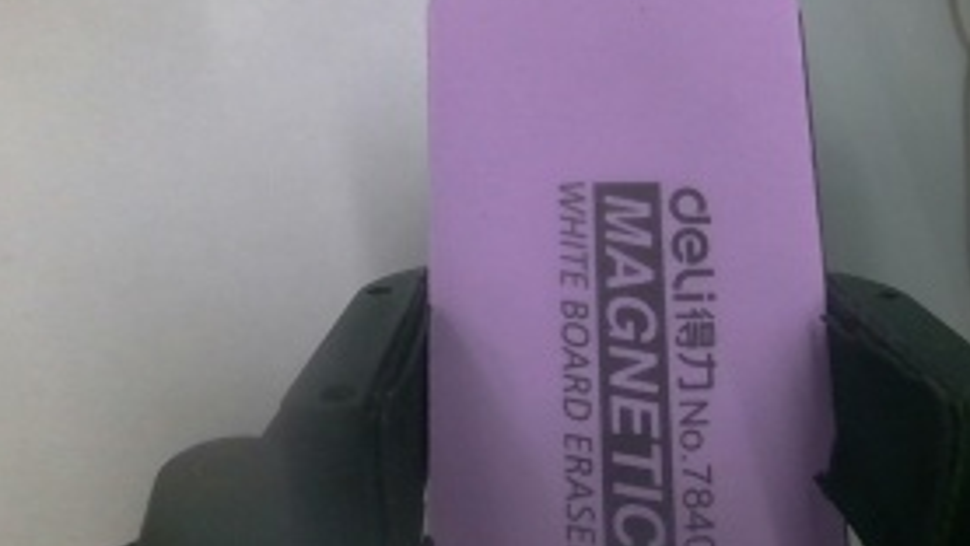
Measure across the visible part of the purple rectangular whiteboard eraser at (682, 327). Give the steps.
Real size ≈ 4.1 cm
Opposite edges: (432, 327), (821, 327)
Apparent size = 821 − 432 = 389 px
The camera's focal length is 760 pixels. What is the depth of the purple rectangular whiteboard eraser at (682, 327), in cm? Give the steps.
Depth = focal length × real size / apparent size = 760 × 4.1 / 389 = 8.0 cm
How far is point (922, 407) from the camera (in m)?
0.068
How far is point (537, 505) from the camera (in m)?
0.077
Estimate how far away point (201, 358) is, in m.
0.144
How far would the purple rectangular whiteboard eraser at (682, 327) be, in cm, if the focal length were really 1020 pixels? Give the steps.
Depth = focal length × real size / apparent size = 1020 × 4.1 / 389 = 10.8 cm
